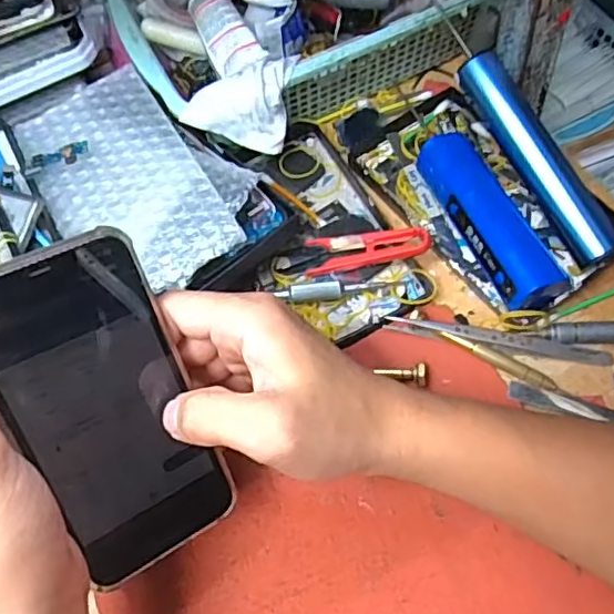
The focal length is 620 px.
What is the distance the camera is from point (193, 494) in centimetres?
30.3

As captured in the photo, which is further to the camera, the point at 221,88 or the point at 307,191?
the point at 307,191

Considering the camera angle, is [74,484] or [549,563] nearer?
[74,484]

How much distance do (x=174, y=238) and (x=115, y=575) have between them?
17.8 centimetres

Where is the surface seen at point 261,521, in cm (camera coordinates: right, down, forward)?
(-2.5, 11.8, 34.6)

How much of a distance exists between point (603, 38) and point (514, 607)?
1.793 ft

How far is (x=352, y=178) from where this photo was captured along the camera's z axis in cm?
43.9

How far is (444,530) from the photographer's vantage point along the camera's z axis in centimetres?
32.9

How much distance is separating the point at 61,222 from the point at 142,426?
6.36 inches

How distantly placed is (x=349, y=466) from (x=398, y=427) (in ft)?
0.091

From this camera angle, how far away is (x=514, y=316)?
0.368 meters

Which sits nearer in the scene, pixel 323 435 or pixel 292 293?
pixel 323 435

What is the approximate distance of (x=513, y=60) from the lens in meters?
0.382

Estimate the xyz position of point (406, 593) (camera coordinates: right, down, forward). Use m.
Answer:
(0.051, 0.146, 0.319)

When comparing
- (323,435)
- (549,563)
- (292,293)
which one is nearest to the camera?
(323,435)

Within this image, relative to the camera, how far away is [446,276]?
401mm

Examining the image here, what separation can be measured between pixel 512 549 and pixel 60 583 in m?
0.215

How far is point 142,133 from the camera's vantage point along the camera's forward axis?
1.305 feet

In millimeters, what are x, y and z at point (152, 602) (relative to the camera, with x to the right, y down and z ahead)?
(-80, 154, 332)

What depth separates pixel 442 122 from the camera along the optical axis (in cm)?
45.4

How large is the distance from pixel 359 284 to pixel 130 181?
0.513 ft

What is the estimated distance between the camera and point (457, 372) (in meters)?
0.366

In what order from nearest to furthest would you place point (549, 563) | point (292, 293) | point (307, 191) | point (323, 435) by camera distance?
point (323, 435) < point (549, 563) < point (292, 293) < point (307, 191)
